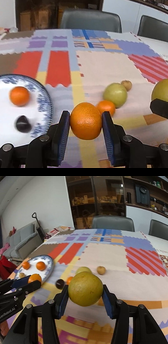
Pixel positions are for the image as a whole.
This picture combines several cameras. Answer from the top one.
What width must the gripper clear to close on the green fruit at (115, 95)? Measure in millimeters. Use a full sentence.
Edge to edge, the green fruit at (115, 95) spans 47 millimeters.
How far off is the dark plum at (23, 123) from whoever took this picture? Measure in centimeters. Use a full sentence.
The dark plum at (23, 123) sits 17.0 centimeters from the camera.
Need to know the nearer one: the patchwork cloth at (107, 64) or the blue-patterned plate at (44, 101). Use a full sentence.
In the depth comparison of the patchwork cloth at (107, 64) and the blue-patterned plate at (44, 101), the closer one is the blue-patterned plate.
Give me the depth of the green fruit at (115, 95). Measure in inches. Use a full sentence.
Looking through the camera, the green fruit at (115, 95) is about 9.0 inches away.
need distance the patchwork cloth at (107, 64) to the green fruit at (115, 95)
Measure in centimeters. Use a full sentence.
The patchwork cloth at (107, 64) and the green fruit at (115, 95) are 17.0 centimeters apart.
